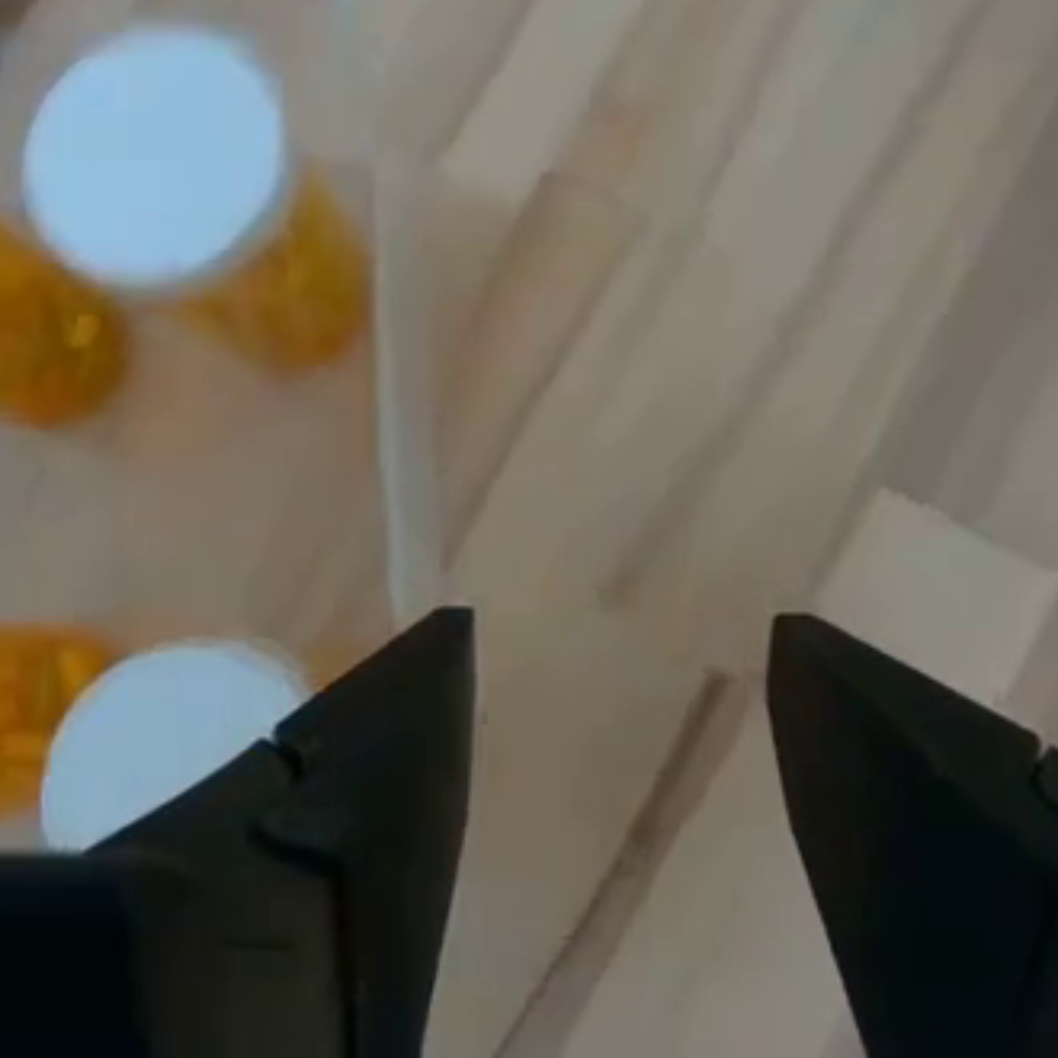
Which side edge of the frame is the small bottle located at column 177, row 206 closest to: left or right?
Left
If the photo is trimmed a little at a time from the bottom, which of the round white cap located at column 193, row 700 or the small bottle located at column 177, row 206 gets cut off first?
The round white cap
